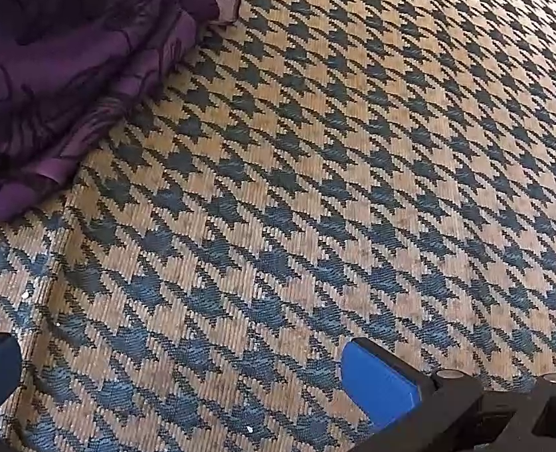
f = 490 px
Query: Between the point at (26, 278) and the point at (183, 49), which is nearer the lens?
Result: point at (26, 278)
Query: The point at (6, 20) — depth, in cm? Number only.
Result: 16.3
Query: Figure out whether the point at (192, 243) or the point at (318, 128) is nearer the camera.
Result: point at (192, 243)
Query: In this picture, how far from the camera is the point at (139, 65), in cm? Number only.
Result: 22.7
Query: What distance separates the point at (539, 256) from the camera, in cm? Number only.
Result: 23.6
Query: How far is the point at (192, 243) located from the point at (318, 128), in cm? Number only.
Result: 9.4
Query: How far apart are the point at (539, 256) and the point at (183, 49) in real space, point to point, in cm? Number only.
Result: 21.5
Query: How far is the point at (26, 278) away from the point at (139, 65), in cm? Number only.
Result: 11.6
